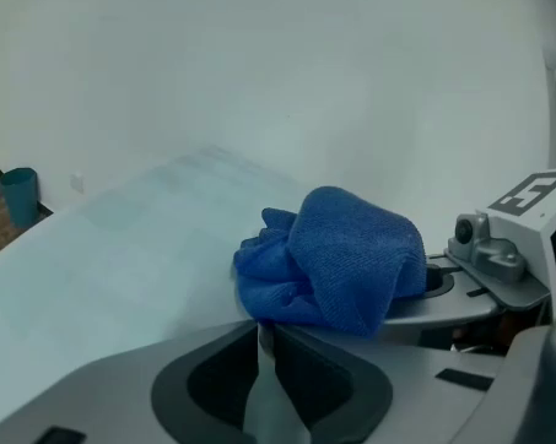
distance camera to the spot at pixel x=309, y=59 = 39.6 cm.
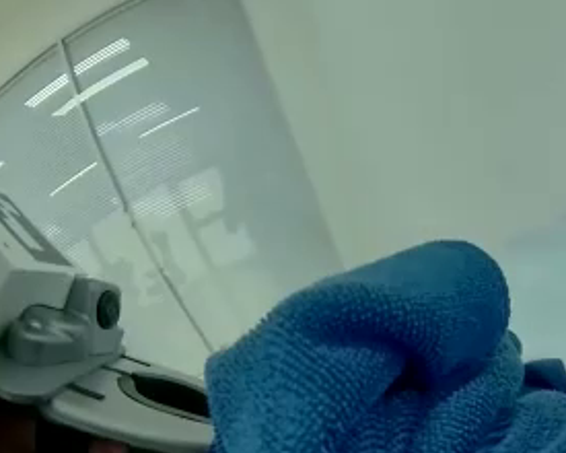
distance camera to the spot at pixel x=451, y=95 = 67.4 cm.
